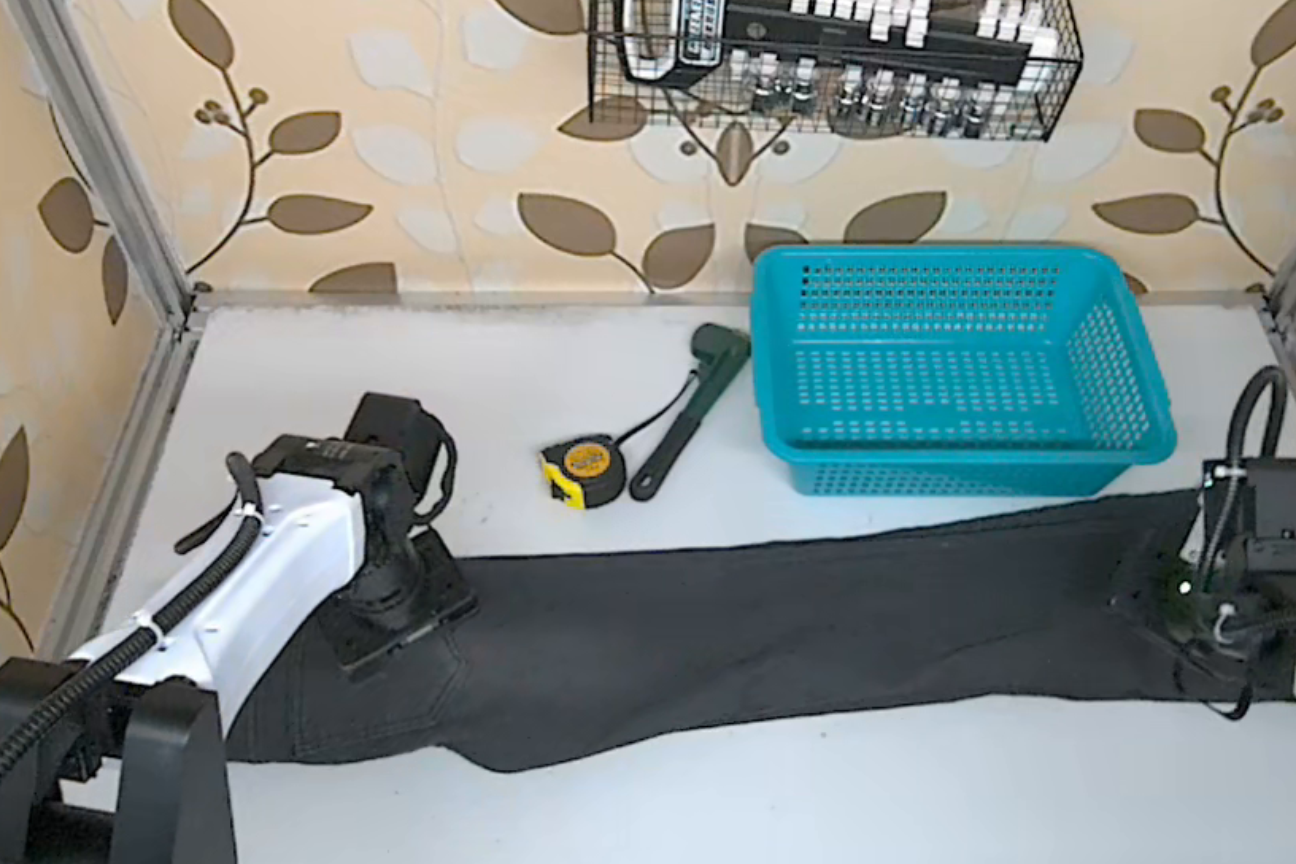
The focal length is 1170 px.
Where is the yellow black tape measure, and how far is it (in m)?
(583, 474), 1.054 m
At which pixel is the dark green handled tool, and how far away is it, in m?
(718, 350), 1.169 m
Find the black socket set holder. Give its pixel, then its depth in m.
(801, 45), 0.872 m
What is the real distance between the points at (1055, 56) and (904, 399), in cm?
39.1
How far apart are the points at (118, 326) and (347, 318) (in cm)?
22.3
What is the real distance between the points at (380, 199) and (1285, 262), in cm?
93.7
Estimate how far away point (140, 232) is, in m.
1.19
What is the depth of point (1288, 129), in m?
1.11
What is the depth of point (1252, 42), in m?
1.04
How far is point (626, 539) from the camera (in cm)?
106.7
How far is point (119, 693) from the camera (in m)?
0.48
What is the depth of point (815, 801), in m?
0.92
